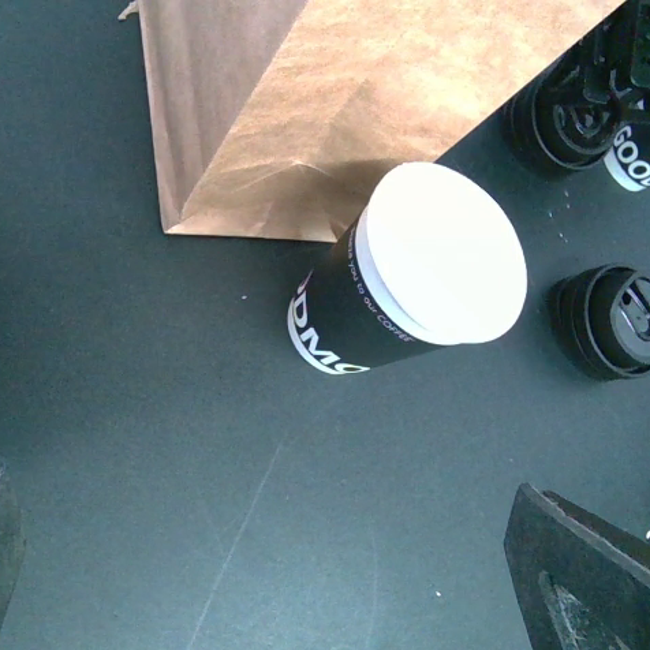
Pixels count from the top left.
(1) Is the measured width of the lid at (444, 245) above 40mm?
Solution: Yes
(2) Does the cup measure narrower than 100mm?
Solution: Yes
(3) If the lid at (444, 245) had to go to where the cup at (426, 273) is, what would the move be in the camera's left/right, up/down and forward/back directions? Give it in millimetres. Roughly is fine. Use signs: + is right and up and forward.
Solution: -11, -14, -8
